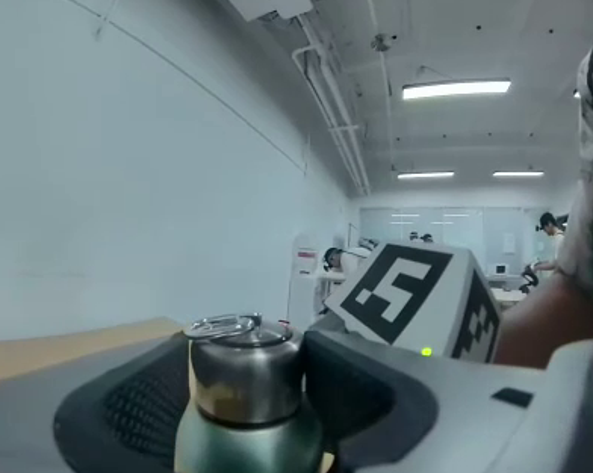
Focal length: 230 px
Query: How far from the surface at (233, 44) is the surface at (185, 52)? (in meters) No need to be exact.
Result: 0.7m or so.
Query: So is the surface at (421, 212) further from the camera than 9m, would you say? Return a boolean.
Result: false
Query: What distance separates the surface at (147, 268) from the camera? (in meters) No need to be exact.
Result: That's 1.0m.
